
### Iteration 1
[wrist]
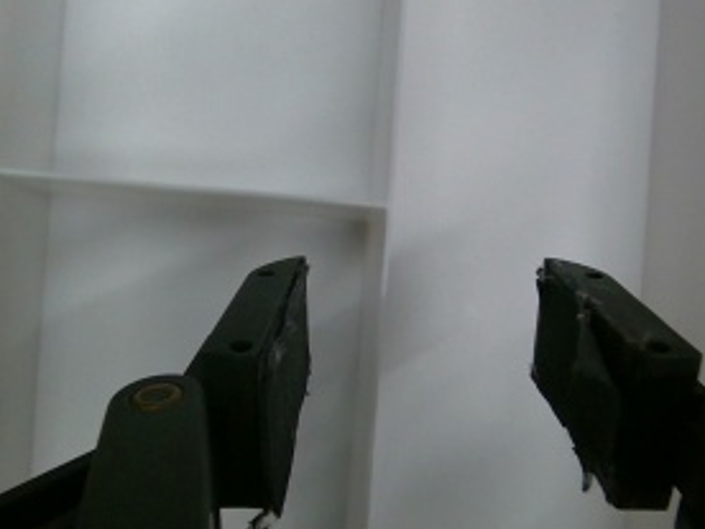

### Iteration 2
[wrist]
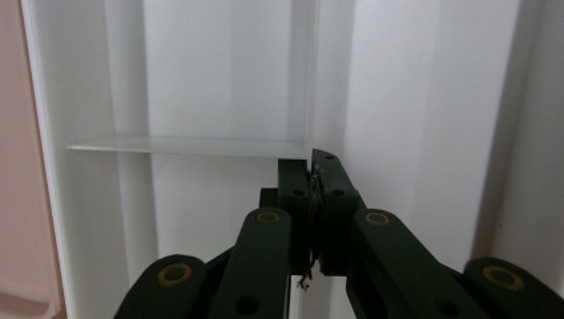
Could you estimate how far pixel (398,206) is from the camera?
0.168 metres

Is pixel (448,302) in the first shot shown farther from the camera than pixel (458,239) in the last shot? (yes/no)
No

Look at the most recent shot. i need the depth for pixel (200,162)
0.172 metres

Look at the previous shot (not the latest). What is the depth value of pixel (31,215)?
0.130 metres

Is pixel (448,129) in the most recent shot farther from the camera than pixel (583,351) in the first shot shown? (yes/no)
Yes

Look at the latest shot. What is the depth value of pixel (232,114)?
0.167 metres

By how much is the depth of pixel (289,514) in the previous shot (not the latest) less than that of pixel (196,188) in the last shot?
0.033 metres

